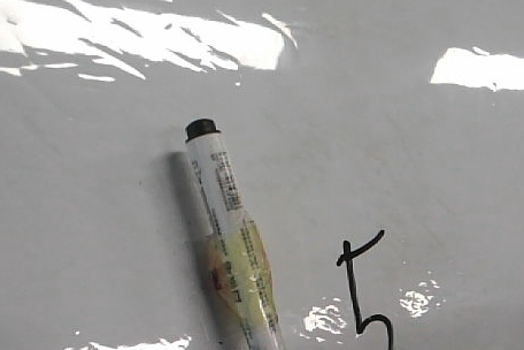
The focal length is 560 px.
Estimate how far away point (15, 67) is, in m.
0.228
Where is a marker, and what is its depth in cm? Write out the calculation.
Pixel: (246, 269)
Edges: (216, 243), (257, 233)
Apparent size = sqrt((257 - 216)^2 + (243 - 233)^2) = 42 px
Actual size ≈ 1.9 cm
Depth = focal length * actual size / apparent size = 560 * 1.9 / 42 = 25.3 cm
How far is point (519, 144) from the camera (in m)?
0.375
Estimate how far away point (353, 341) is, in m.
0.296
